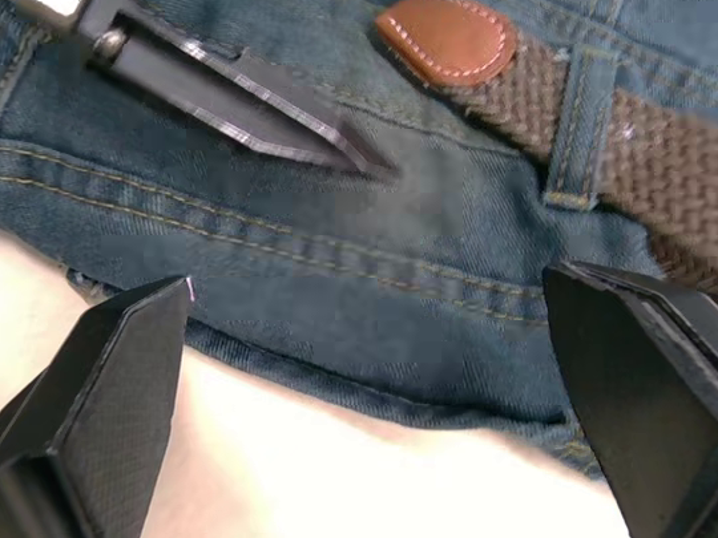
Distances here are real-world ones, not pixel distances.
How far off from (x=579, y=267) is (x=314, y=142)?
0.064 metres

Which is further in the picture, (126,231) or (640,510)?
(126,231)

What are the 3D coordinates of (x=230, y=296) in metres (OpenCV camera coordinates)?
(-0.032, 0.007, 0.127)

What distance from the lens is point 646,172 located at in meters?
0.142

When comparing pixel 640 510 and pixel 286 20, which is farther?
pixel 286 20

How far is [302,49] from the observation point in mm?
138

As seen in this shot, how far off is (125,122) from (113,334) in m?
0.075

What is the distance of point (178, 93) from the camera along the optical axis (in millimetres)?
111

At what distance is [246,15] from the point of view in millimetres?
136

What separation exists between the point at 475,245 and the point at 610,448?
0.218 feet

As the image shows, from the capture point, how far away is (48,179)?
11.9 centimetres

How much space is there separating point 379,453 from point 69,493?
0.288 ft

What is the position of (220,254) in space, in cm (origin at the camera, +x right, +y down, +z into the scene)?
(-3.4, -0.4, 12.6)

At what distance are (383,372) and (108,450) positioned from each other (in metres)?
0.076

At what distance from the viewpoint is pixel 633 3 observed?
0.168 meters

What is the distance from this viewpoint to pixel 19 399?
0.062 m

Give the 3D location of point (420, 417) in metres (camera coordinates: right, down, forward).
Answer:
(0.015, 0.036, 0.129)

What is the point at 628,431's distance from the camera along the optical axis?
0.077 metres

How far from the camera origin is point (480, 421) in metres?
0.130

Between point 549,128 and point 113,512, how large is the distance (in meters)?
0.134
